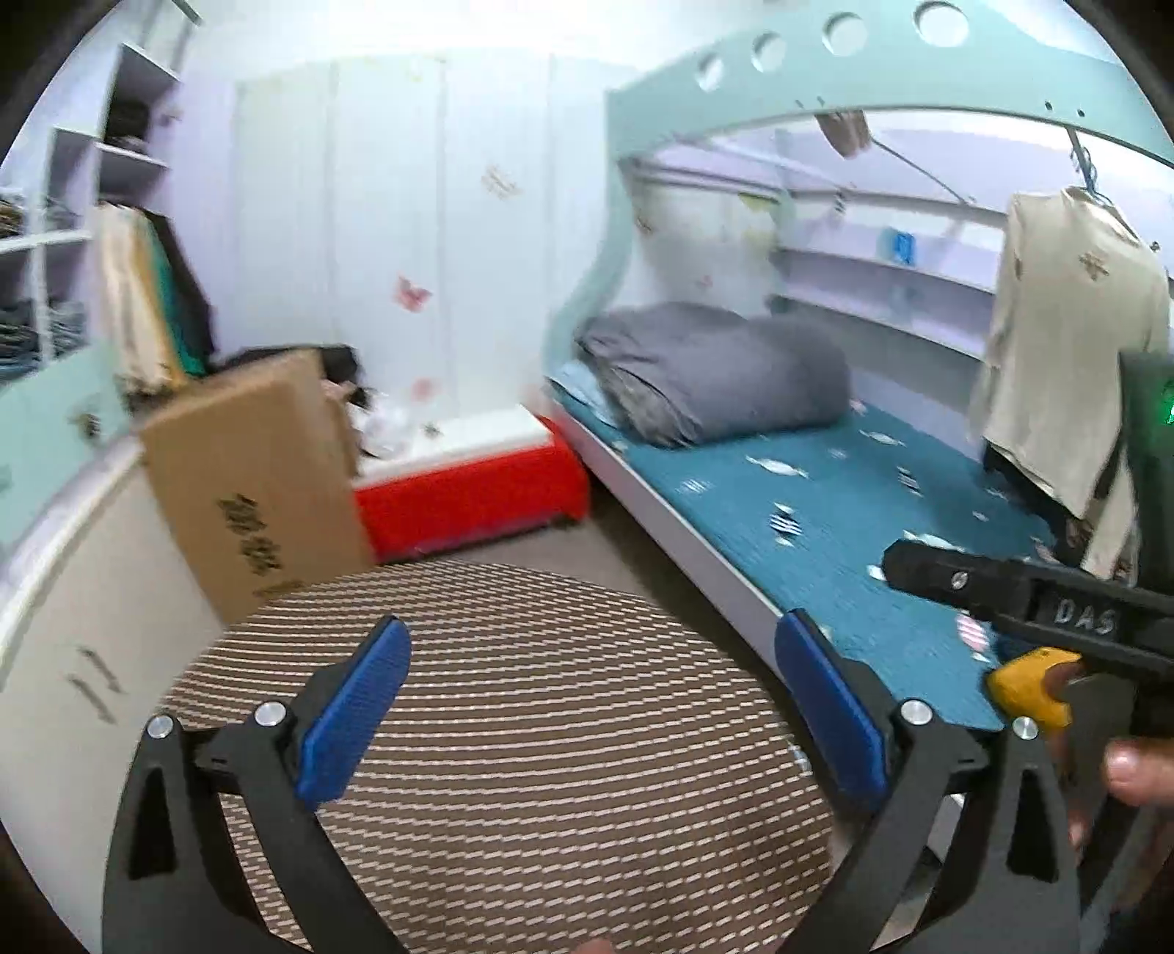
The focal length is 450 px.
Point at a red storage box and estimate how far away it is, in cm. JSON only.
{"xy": [470, 500], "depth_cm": 145.2}
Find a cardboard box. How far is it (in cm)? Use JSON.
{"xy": [257, 478], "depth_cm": 80.4}
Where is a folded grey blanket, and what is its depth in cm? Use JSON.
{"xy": [720, 375], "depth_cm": 127.4}
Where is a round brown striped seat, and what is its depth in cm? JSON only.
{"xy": [529, 771], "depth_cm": 26.3}
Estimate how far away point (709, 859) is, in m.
0.20
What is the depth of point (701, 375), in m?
1.27
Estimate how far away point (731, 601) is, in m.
0.90
